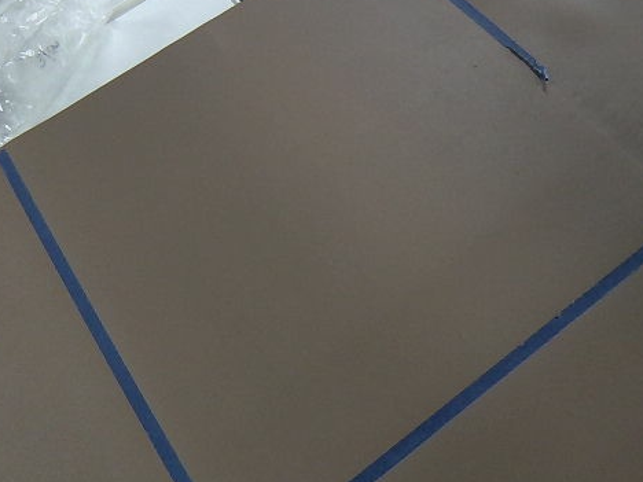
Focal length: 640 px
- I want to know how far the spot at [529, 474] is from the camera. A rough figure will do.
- About 16 in
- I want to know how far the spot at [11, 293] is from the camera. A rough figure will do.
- About 20 in
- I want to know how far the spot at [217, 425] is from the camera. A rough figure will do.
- About 17 in
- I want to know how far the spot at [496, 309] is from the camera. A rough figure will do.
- About 17 in
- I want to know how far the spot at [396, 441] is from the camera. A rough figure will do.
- About 16 in
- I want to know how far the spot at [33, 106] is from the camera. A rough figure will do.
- About 27 in
